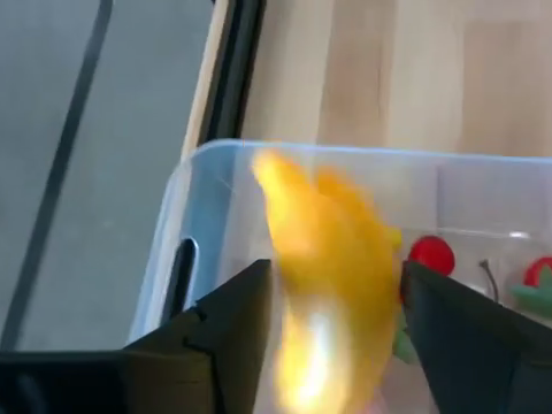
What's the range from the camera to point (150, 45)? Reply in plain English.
The distance between the lens and point (150, 45) is 141.2 cm.
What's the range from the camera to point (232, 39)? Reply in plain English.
The distance between the lens and point (232, 39) is 26.1 cm.
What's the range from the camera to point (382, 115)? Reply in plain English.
The distance between the lens and point (382, 115) is 22.8 cm.
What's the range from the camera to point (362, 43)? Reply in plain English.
The distance between the lens and point (362, 43) is 24.6 cm.
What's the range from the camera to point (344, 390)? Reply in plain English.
The distance between the lens and point (344, 390) is 9.7 cm.
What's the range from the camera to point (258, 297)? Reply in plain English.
The distance between the lens and point (258, 297) is 8.5 cm.
